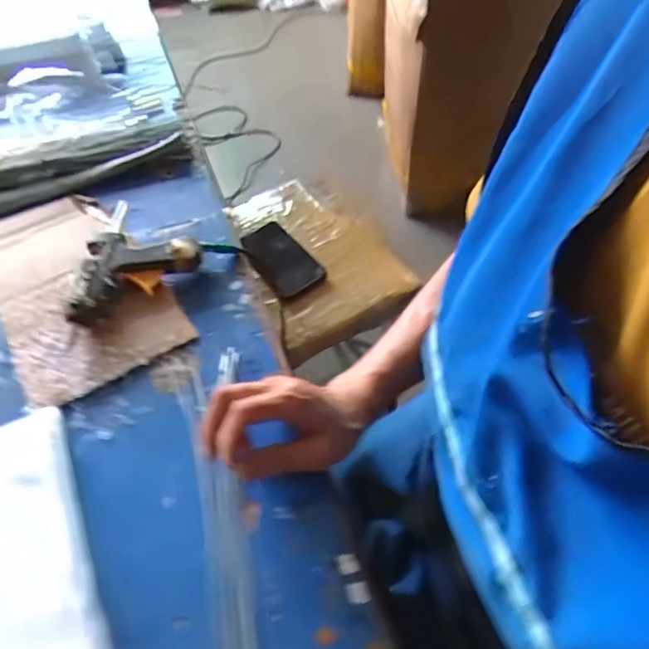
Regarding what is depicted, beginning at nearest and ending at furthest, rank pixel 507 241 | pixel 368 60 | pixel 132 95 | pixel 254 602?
pixel 507 241 < pixel 254 602 < pixel 132 95 < pixel 368 60

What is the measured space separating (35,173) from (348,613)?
59.0 cm

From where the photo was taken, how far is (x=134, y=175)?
619mm

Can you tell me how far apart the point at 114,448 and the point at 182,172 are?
14.04 inches

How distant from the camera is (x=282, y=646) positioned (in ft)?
1.024

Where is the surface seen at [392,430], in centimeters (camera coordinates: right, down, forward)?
(6.7, 10.3, 49.3)

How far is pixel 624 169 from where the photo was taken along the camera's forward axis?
203mm

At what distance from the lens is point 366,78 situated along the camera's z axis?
1893 mm

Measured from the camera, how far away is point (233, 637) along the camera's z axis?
316 millimetres

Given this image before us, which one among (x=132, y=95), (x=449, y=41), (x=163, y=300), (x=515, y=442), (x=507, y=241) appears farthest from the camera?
(x=449, y=41)

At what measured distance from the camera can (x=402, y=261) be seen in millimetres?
797

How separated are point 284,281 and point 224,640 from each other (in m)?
0.520

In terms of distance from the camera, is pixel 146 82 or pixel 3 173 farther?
pixel 146 82

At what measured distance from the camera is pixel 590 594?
19.7 cm

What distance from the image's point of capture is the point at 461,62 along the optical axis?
1.192 metres

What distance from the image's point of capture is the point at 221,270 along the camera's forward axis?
52.5 cm

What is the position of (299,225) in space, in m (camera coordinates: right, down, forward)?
(-0.044, -0.170, 0.867)

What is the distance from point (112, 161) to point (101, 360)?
0.967 ft

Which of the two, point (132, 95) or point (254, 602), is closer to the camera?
point (254, 602)

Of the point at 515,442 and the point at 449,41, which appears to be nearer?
the point at 515,442

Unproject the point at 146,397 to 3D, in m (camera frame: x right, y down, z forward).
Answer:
(-0.151, 0.062, 0.429)

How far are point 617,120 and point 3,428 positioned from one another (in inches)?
18.05

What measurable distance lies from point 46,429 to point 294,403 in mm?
203
